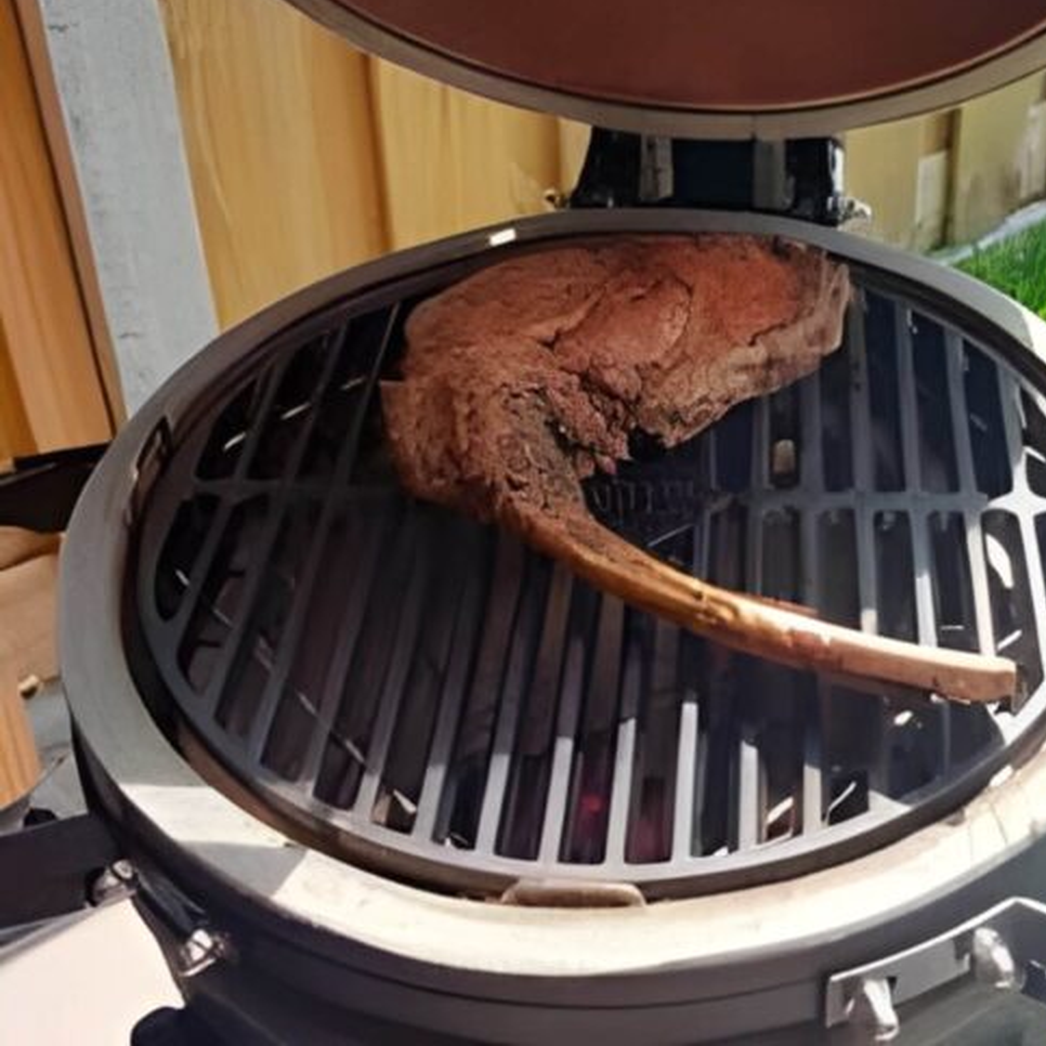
what depth is the cast iron cooking grate at pixel <587, 685> at
Tell me briefly.
Answer: Around 108.5 cm.
Which one is farther, camera-wise: the grill grate bar at pixel <315, 546> or the grill body at pixel <696, 906>? Tell me briefly.
Answer: The grill grate bar is deeper.
Does the seared meat at pixel <618, 380> fall at a range of less than 300 cm from the camera?
Answer: yes
What is the direct line distance between the grill body at pixel <696, 906> and the seared meat at pixel <618, 380>? Tell me briefly.
Answer: That's roughly 32.7 cm.
So how far away from us is pixel <685, 741> in this picture? Tell me briefly.
Answer: That's 104.6 cm.
How far into the scene is pixel <737, 336>, counting from the camera? Tell me briefly.
Answer: Roughly 124.1 cm.
what is distance of pixel <475, 531> to the camera
Tell me briefly.
Answer: Pixel <475, 531> sits about 117.3 cm away.
Is the gap between the camera and pixel <135, 503> smaller than 200 cm?
Answer: yes
